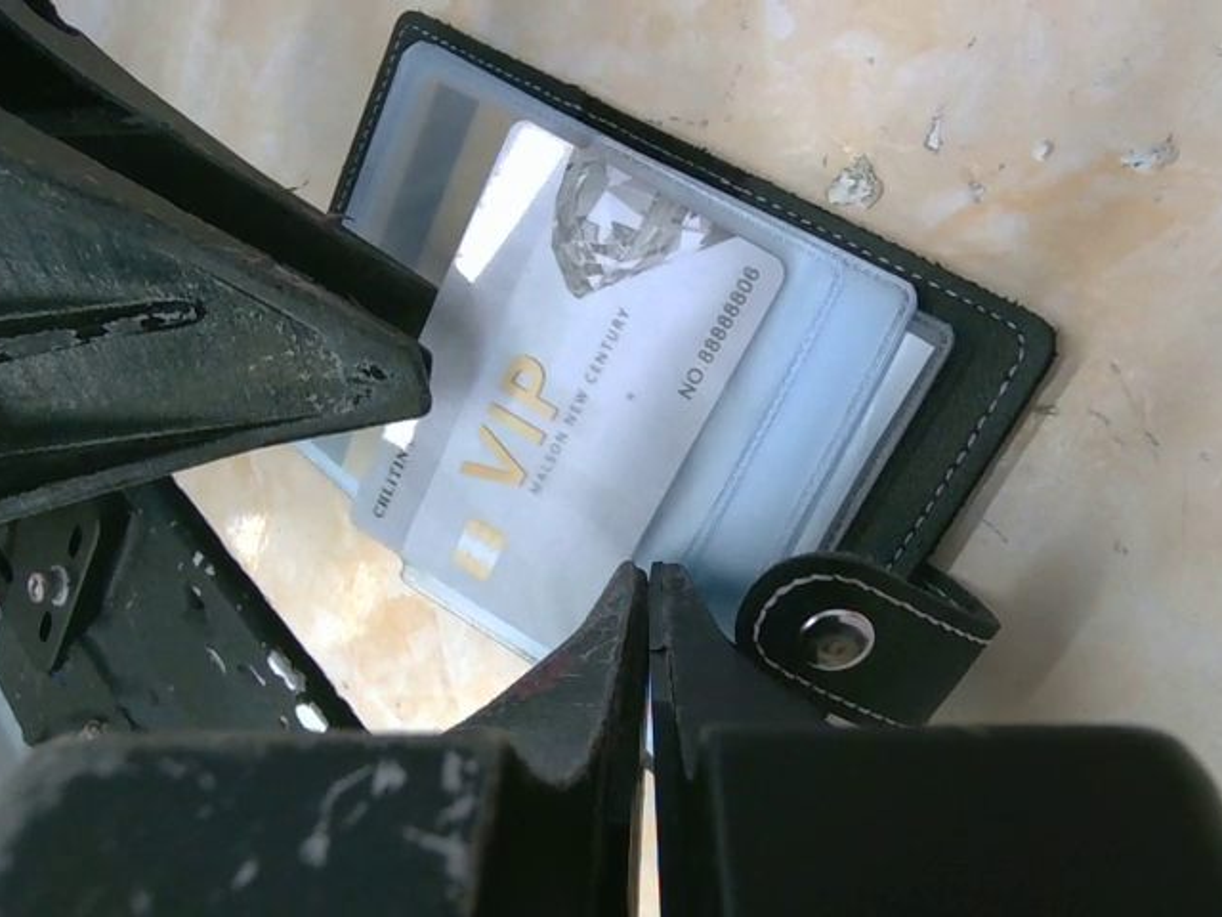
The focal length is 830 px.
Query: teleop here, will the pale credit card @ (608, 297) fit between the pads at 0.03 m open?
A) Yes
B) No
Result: B
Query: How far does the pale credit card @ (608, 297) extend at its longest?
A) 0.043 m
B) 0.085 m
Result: B
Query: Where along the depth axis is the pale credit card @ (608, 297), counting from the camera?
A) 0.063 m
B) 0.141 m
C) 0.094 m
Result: B
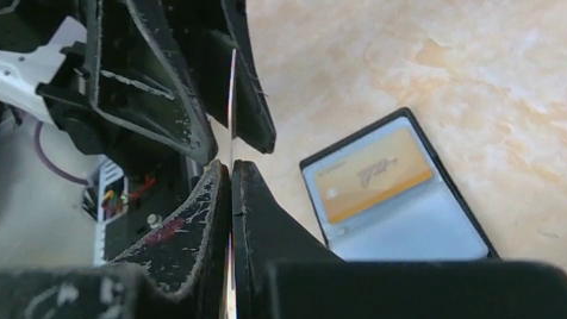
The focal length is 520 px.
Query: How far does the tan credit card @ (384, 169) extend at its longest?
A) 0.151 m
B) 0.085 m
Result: B
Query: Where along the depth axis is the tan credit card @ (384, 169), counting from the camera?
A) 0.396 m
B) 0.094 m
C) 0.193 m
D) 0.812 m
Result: A
